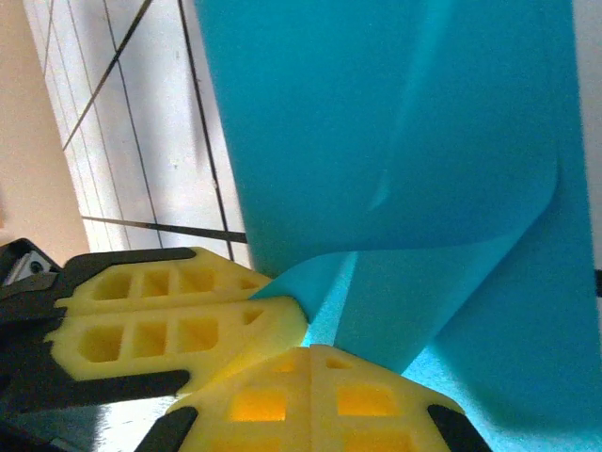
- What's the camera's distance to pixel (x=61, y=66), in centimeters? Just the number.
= 38
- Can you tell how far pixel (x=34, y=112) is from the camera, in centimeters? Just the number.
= 56
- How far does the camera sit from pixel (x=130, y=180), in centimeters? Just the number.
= 25
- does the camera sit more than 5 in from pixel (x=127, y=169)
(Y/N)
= Y
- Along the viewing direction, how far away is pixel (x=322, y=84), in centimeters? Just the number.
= 8
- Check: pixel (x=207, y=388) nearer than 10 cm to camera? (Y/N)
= Y
